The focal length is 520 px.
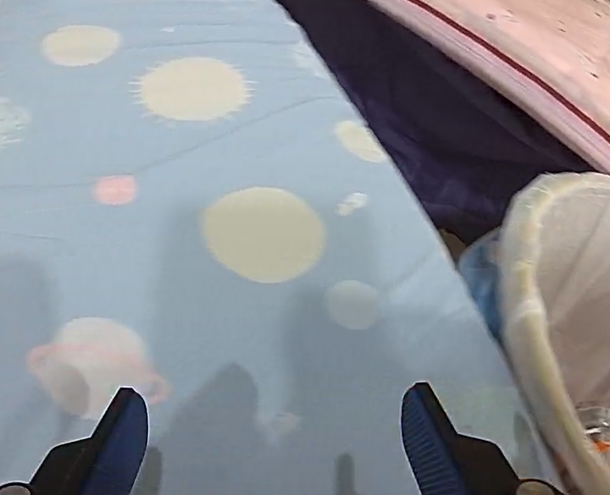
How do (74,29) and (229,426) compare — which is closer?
(229,426)

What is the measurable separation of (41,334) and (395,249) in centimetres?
16.0

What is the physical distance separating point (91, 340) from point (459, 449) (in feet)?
0.472

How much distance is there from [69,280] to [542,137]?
43.6 cm

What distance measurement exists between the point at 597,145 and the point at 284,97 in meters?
0.233

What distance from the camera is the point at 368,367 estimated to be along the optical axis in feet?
0.671

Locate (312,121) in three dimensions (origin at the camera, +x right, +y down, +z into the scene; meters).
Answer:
(0.004, -0.071, 0.288)

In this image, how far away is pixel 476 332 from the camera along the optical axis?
0.228m

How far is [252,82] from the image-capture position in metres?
0.299

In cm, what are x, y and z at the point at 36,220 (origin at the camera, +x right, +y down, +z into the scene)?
(-11.8, -1.2, 20.8)

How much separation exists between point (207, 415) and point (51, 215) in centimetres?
11.3

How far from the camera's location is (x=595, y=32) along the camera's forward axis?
45.2 cm

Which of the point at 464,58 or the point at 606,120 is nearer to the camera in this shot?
the point at 606,120

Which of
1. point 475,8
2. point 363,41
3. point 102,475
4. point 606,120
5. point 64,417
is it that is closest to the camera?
point 102,475

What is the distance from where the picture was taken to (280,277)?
221 mm

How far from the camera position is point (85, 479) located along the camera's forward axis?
0.077m

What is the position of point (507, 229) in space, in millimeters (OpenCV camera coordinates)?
(105, -9, 258)

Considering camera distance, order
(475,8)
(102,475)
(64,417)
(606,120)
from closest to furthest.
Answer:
(102,475)
(64,417)
(606,120)
(475,8)

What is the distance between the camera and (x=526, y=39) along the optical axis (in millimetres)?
352

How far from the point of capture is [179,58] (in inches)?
11.77

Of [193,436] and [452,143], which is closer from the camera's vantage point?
[193,436]

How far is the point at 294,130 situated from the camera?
0.914ft

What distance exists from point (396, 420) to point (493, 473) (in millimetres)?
114
